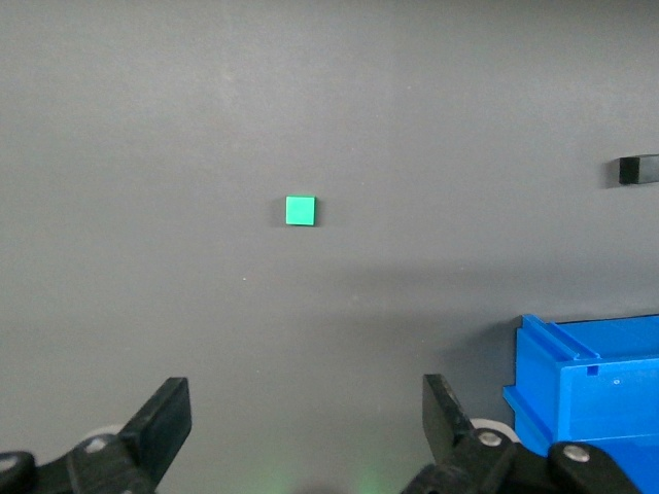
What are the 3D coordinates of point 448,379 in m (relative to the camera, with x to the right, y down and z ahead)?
(0.174, 0.192, 0.598)

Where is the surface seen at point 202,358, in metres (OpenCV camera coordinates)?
(-0.190, 0.156, 0.580)

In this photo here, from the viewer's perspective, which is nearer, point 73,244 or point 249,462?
point 73,244

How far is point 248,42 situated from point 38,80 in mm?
271

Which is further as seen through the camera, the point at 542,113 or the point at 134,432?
the point at 542,113

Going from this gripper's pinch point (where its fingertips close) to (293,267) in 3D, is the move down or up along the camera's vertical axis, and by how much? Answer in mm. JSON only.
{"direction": "up", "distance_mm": 40}

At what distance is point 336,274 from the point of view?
22.07 inches

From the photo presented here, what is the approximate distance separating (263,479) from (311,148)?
0.51m

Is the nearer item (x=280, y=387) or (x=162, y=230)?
(x=162, y=230)

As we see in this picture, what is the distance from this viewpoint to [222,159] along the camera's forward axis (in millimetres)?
526

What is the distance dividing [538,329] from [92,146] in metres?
0.64

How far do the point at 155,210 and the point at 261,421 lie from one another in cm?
34.6

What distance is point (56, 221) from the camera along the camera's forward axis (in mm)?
537

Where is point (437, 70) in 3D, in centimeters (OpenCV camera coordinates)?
(13.4, -23.3, 51.0)

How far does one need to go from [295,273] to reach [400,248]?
15.0 cm

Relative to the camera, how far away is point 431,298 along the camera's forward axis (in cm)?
57.1

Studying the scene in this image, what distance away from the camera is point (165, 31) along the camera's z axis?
49.2 cm

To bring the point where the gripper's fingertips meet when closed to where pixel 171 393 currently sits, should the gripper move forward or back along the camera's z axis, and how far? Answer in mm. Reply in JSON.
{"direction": "back", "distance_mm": 29}

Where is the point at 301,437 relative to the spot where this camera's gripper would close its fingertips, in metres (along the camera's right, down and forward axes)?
(-0.038, 0.225, 0.448)

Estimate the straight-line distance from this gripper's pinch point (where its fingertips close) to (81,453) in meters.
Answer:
0.08

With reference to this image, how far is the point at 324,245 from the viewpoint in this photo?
21.77 inches

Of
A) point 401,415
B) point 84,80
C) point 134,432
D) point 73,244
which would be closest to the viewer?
point 134,432

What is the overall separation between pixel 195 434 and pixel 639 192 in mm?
736

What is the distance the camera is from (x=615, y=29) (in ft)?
1.66

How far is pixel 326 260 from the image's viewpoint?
55.7 cm

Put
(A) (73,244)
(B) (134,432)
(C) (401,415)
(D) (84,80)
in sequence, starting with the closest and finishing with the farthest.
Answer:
1. (B) (134,432)
2. (D) (84,80)
3. (A) (73,244)
4. (C) (401,415)

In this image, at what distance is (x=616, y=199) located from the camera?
0.55 m
